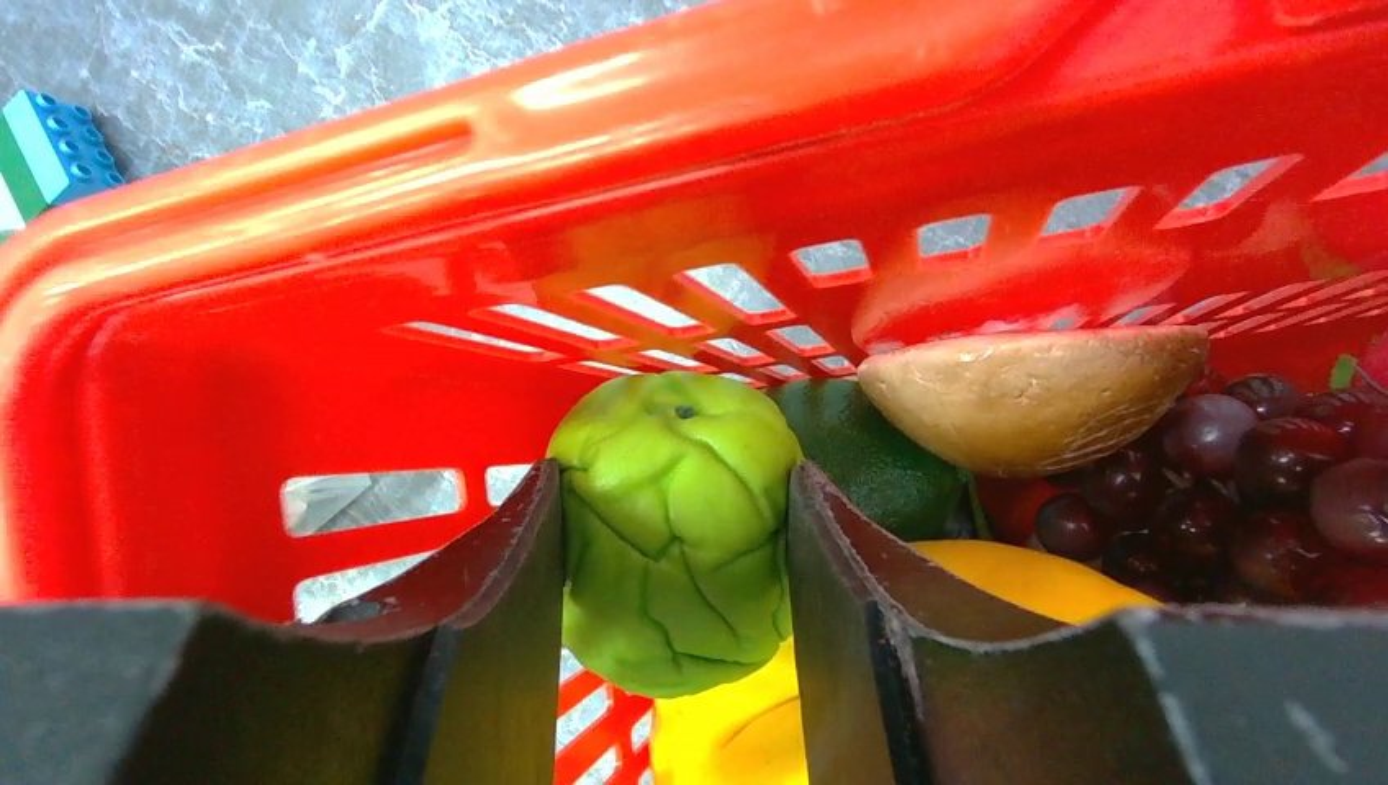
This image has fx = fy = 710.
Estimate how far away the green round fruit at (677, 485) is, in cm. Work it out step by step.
Actual span ≈ 6.3 cm
Edge pixels: (668, 373), (694, 691)
Span in the image = √((694 - 668)² + (691 - 373)²) = 319 px
Distance from the camera = focal length × actual span / span in the image = 710 × 6.3 / 319 = 14.0 cm
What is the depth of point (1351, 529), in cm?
13.6
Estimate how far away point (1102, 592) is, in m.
0.141
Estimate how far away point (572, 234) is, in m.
0.076
